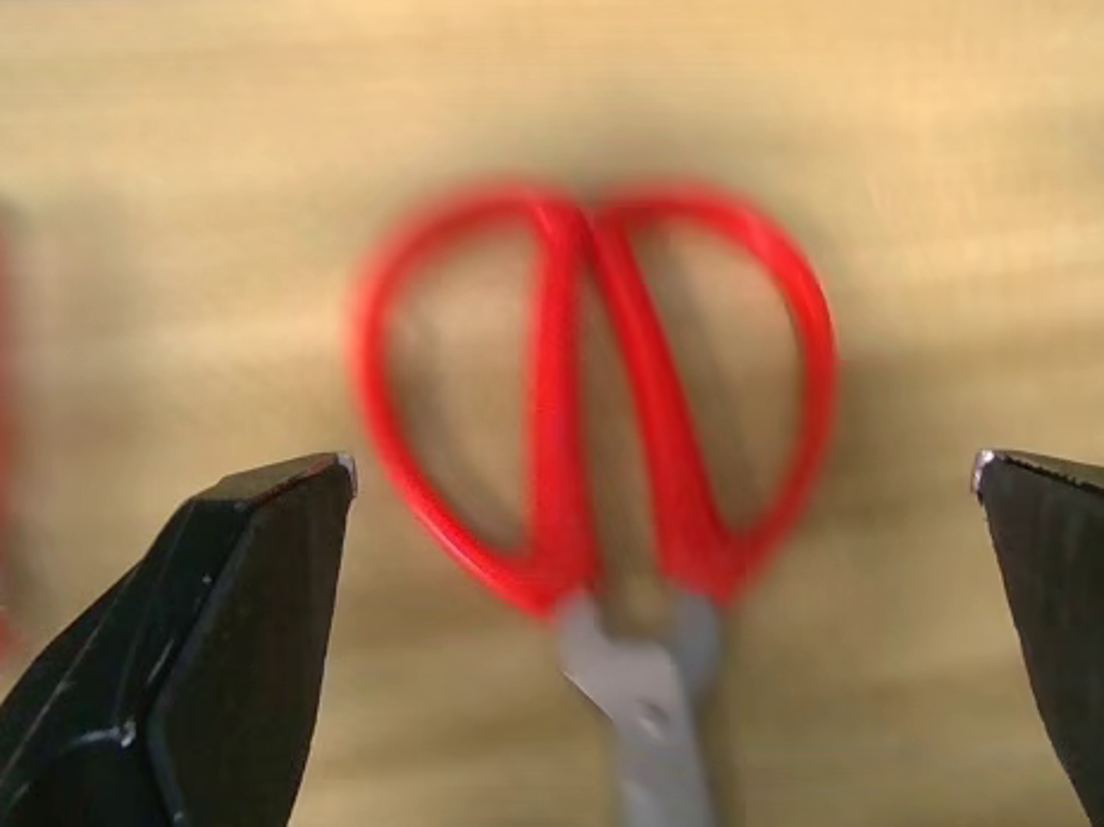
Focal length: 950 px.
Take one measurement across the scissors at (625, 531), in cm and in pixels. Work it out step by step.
Real span ≈ 6.4 cm
Opposite edges: (508, 601), (832, 410)
Span in the image = √((832 - 508)² + (601 - 410)²) = 376 px
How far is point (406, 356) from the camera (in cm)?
16.4
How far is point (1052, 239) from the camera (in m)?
0.19
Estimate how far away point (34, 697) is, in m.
0.06
